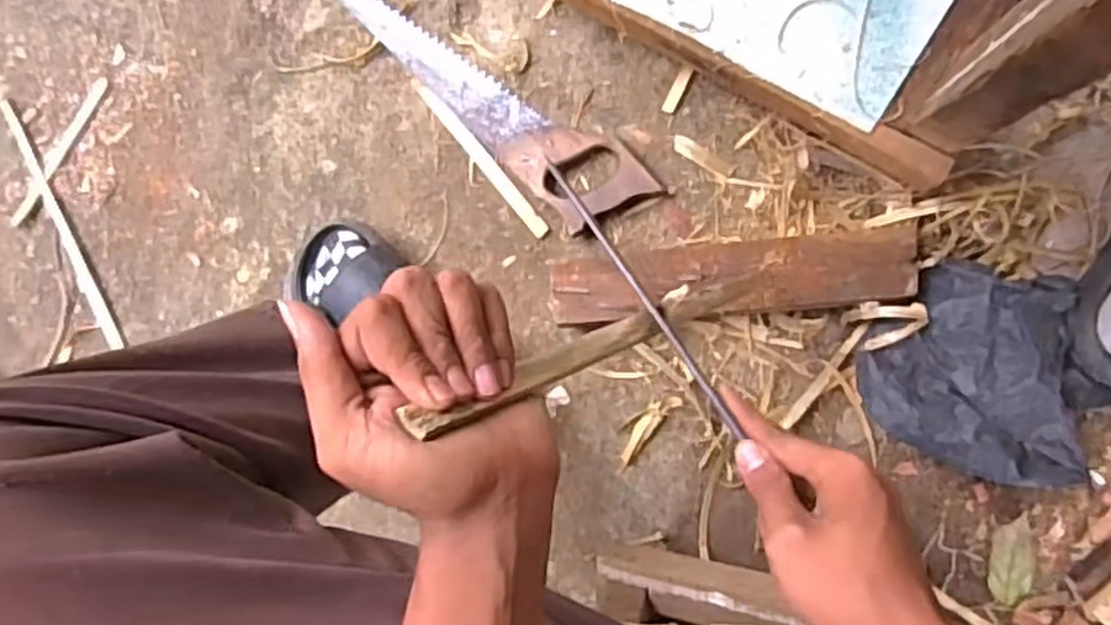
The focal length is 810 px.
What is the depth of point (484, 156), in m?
0.803
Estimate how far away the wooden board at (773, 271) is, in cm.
71.9
